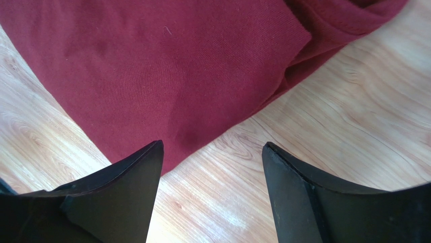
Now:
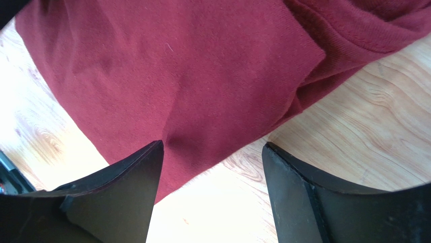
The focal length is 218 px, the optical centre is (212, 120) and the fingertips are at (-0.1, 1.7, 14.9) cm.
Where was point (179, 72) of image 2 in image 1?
[177, 55]
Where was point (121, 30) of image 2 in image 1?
[117, 14]
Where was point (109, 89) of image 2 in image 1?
[103, 73]
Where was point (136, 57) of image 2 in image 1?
[133, 40]
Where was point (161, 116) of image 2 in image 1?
[157, 99]
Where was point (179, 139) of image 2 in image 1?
[175, 121]
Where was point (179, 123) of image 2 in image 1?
[175, 104]
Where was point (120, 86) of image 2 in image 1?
[115, 69]
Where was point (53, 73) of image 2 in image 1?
[40, 56]
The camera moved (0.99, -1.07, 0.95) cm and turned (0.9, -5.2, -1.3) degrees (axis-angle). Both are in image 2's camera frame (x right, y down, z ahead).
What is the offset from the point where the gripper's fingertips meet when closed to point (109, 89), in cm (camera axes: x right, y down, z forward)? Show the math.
Match in image 1: (103, 73)
Lens distortion: small
Corrected for the turn = (103, 73) rotated by (-0.9, 5.2, 1.3) degrees = (128, 76)
Disparity in x = 128 - 109 = 19 px
Pixels from centre = 128 - 212 = -84 px
Depth = (focal length × move right - pixels from centre × move ahead) / disparity = (218 × 0.99 - (-84) × 0.95) / 19 = (215.82 - (-79.8)) / 19 = 295.62 / 19 = 15.6 cm
Right of the camera = (x - centre x) × depth / focal length = (109 - 212) × 15.6 / 218 = -7.4 cm
Down from the camera = (y - centre y) × depth / focal length = (89 - 120) × 15.6 / 218 = -2.2 cm
Offset = (right, down, depth) - fingertips = (-7.4, -2.2, 15.6) - (-0.1, 1.7, 14.9) = (-7.3, -3.9, 0.7) cm
Is that point where the fingertips would close? no
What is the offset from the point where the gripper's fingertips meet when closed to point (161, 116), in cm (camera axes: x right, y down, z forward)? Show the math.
Match in image 1: (157, 99)
Lens distortion: small
Corrected for the turn = (157, 99) rotated by (-0.9, 5.2, 1.3) degrees = (178, 102)
Disparity in x = 178 - 161 = 17 px
Pixels from centre = 178 - 212 = -34 px
Depth = (focal length × move right - pixels from centre × move ahead) / disparity = (218 × 0.99 - (-34) × 0.95) / 17 = (215.82 - (-32.3)) / 17 = 248.12 / 17 = 14.6 cm
Right of the camera = (x - centre x) × depth / focal length = (161 - 212) × 14.6 / 218 = -3.4 cm
Down from the camera = (y - centre y) × depth / focal length = (116 - 120) × 14.6 / 218 = -0.3 cm
Offset = (right, down, depth) - fingertips = (-3.4, -0.3, 14.6) - (-0.1, 1.7, 14.9) = (-3.3, -2.0, -0.3) cm
Is that point where the fingertips would close? maybe
